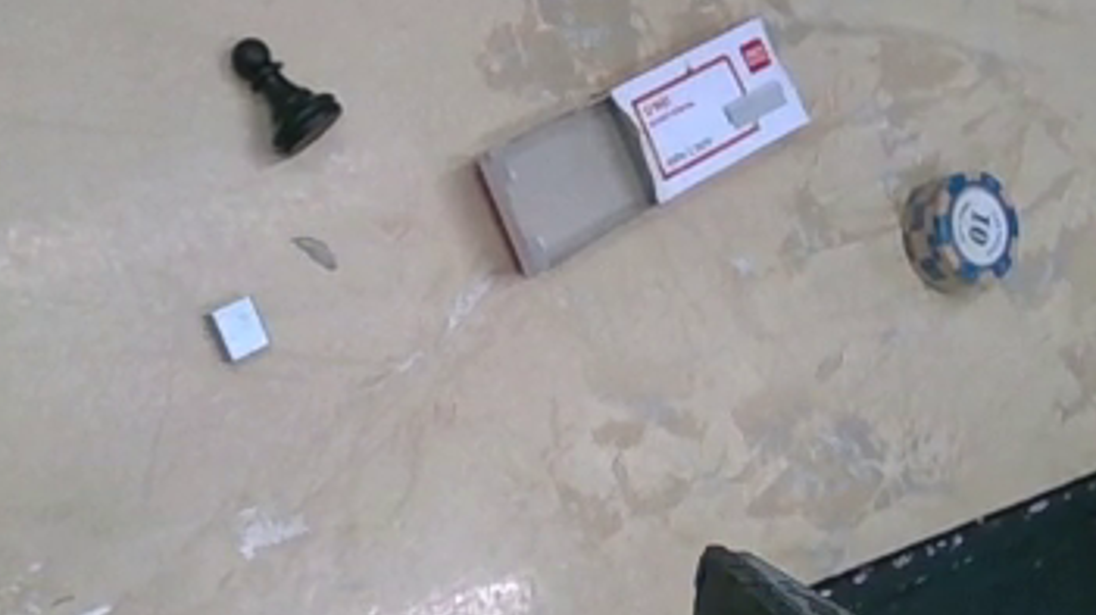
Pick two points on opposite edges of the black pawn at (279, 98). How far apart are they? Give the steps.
Physical size ≈ 3.4 cm
Endpoints: (232, 51), (316, 135)
Size in the image = √((316 − 232)² + (135 − 51)²) = 119 px
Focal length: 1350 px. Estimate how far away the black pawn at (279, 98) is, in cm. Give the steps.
Depth = focal length × physical size ÷ size in the image = 1350 × 3.4 ÷ 119 = 38.6 cm
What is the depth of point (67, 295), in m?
0.346
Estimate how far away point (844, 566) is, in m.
0.450
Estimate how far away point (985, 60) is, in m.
0.494
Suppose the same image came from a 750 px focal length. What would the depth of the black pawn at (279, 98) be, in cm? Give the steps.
Depth = focal length × physical size ÷ size in the image = 750 × 3.4 ÷ 119 = 21.4 cm
